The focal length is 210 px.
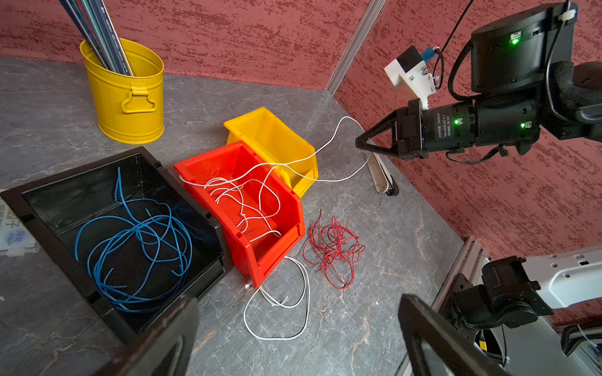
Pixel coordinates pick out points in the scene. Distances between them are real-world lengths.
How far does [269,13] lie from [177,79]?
0.290m

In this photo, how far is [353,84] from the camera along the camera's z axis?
86.2cm

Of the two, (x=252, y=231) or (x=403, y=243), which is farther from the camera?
(x=403, y=243)

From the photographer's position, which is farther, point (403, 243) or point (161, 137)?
point (403, 243)

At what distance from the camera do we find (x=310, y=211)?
442 millimetres

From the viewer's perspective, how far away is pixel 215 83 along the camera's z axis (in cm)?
56.5

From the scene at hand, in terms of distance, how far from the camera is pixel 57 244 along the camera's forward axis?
0.178 m

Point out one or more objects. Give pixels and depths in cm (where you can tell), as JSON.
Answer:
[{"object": "black bin", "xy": [81, 197], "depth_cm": 23.7}, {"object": "back wall", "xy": [261, 39], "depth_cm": 60.5}, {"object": "white cable", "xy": [326, 144]}, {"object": "table", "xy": [407, 247], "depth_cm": 51.1}]

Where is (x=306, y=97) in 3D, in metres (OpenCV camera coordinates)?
(0.029, -0.299, 0.763)

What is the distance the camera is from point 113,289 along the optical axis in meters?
0.223

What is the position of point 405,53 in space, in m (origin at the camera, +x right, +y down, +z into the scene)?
(0.153, -0.180, 0.304)

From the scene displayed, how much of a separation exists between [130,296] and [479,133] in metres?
0.431

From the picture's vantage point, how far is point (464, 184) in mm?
665

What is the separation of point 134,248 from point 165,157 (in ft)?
0.523

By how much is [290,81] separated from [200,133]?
1.544 ft

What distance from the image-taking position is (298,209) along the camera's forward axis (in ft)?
1.104

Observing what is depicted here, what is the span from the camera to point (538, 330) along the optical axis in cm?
53.3

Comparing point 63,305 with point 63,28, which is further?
point 63,28
